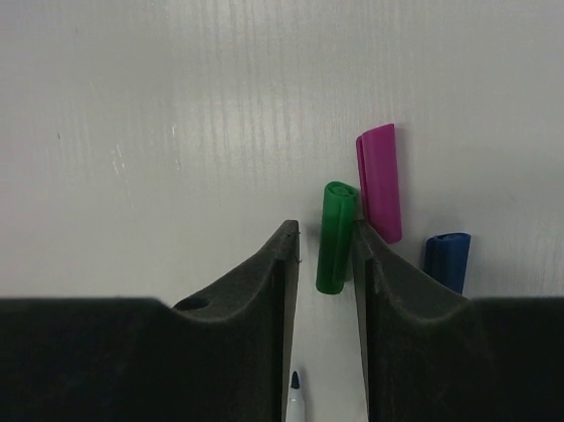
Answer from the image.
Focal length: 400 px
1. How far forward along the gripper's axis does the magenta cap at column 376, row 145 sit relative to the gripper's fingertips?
0.5 inches along the approach axis.
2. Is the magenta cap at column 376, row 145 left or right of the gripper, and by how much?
That's 0.7 inches to the right.
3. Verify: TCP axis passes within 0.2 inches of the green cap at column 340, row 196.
no
